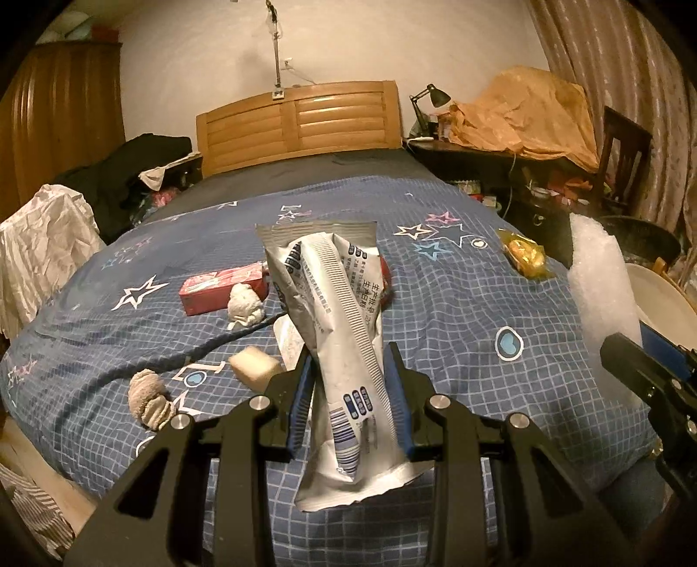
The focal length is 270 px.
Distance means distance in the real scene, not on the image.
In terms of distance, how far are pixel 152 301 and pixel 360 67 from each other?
6.298 ft

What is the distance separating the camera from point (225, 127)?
155.8 cm

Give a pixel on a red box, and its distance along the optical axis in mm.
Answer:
(217,286), 344 mm

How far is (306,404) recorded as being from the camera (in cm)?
8.5

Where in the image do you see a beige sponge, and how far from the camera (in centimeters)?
(255, 369), 22.9 centimeters

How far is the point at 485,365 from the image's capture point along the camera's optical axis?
0.223 metres

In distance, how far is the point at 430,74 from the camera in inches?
55.56

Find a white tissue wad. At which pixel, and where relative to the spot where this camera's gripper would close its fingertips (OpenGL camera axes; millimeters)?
(244, 305), offset (-131, 14, -182)

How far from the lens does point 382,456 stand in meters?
0.090

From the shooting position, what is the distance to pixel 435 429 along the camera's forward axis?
67 millimetres

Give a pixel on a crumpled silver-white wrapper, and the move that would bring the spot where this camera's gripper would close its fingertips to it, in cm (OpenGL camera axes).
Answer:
[337,331], offset (-0.5, 1.9, 3.1)

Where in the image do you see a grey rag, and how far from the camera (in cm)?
(150, 399), 18.6 cm

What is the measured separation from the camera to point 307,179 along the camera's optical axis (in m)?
1.099

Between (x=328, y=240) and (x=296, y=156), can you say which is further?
(x=296, y=156)

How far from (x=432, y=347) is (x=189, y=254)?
1.881 ft

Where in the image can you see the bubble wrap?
(603, 284)

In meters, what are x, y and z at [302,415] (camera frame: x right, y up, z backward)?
(-0.016, -0.042, -0.080)

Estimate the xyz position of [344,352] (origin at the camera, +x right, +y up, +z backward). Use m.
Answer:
(-0.002, -0.023, -0.096)

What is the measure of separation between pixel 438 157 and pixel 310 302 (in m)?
1.406

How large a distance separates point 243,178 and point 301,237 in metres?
1.485

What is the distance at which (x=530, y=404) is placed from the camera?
181 mm

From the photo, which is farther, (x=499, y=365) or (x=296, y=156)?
(x=296, y=156)

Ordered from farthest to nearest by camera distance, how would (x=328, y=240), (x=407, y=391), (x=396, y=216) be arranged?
1. (x=396, y=216)
2. (x=328, y=240)
3. (x=407, y=391)
